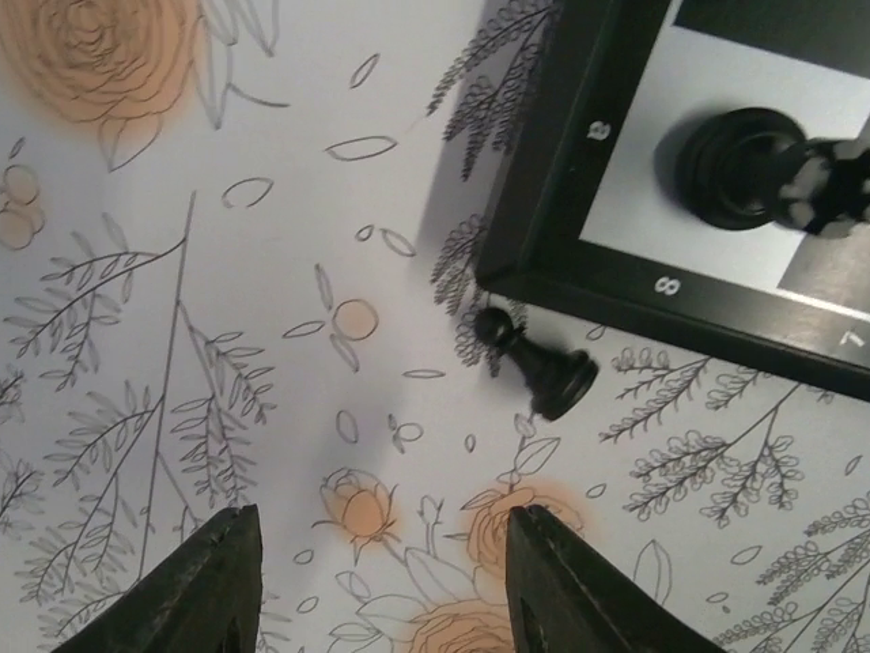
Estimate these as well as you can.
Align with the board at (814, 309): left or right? right
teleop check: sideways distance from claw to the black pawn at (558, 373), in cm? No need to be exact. right by 3
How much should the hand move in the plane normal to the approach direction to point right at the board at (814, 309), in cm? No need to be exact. right by 7; up by 3
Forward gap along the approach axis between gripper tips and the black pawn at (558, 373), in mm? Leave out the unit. 30
